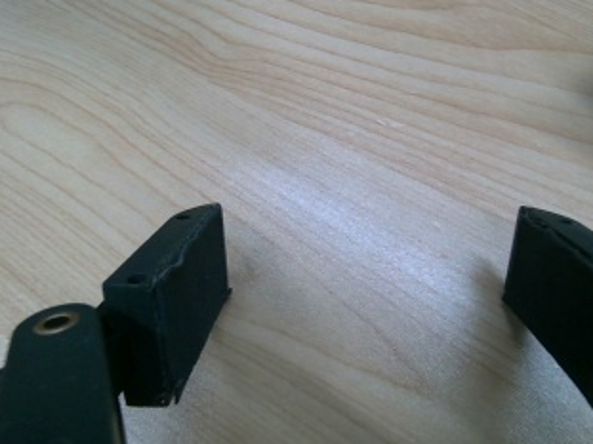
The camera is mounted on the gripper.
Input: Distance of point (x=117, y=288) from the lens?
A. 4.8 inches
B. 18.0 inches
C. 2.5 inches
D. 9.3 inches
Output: C
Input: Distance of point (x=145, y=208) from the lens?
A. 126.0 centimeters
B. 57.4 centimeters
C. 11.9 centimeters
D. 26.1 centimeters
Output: C
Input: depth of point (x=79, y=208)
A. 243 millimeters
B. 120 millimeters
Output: B
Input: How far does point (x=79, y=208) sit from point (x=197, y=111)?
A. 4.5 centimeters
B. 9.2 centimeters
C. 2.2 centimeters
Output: A
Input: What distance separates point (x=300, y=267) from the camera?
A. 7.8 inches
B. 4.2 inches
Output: B
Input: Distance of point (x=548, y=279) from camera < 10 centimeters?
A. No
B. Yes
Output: B
